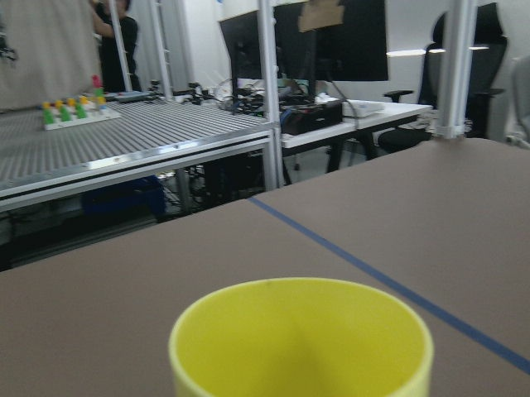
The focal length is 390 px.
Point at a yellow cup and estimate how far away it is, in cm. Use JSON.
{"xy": [295, 337], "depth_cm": 14.8}
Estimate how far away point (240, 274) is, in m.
0.353
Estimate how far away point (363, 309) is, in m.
0.136
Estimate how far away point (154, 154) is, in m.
1.030
